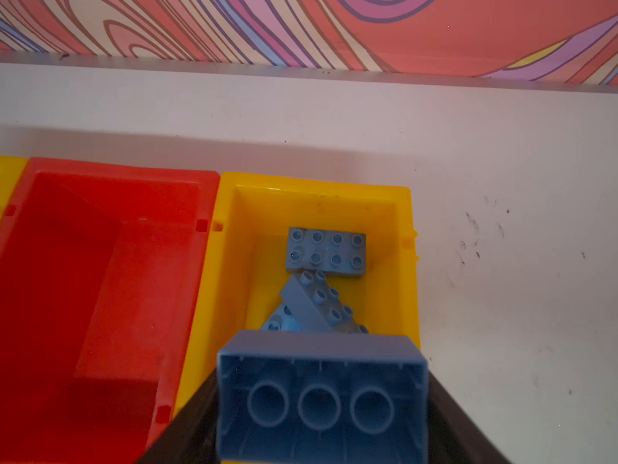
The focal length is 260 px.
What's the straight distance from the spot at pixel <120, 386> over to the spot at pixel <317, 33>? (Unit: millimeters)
Roughly 359 mm
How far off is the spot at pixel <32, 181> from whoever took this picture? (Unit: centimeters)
Roughly 16.0 cm
